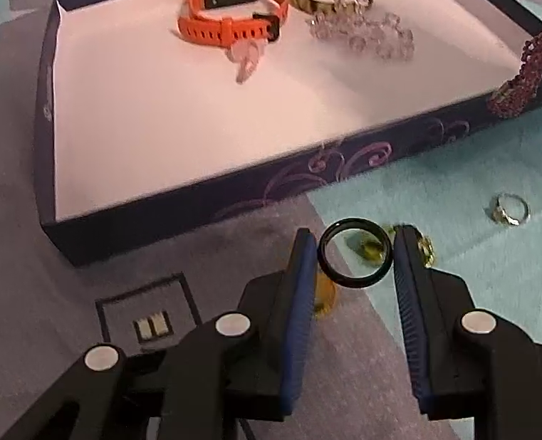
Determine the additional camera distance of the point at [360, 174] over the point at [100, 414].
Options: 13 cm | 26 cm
13 cm
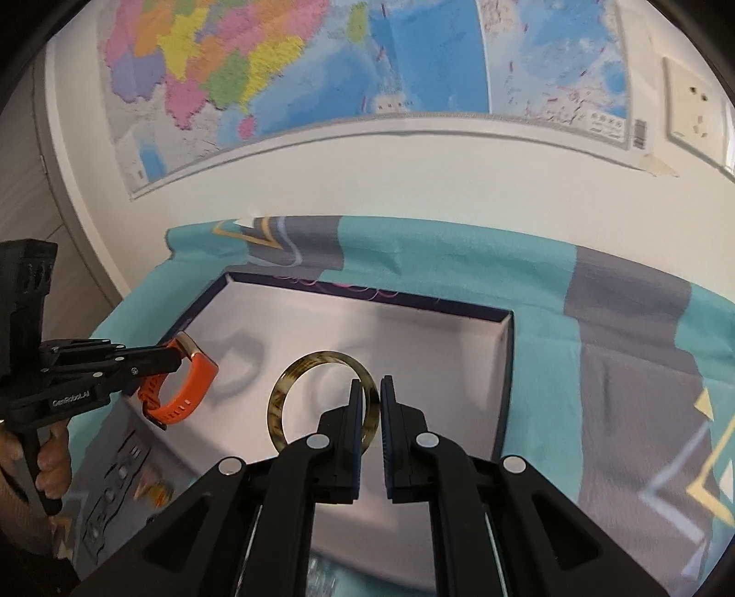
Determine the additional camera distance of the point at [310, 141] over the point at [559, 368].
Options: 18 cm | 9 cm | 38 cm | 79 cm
9 cm
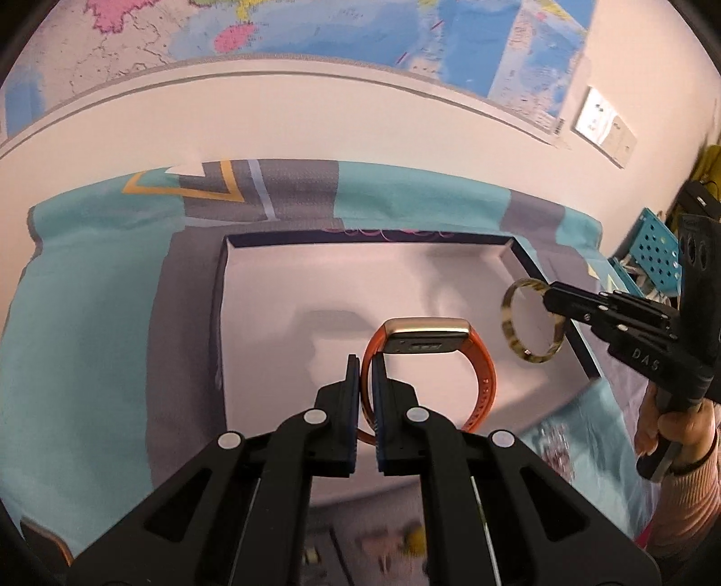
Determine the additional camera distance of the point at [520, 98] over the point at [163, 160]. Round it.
3 cm
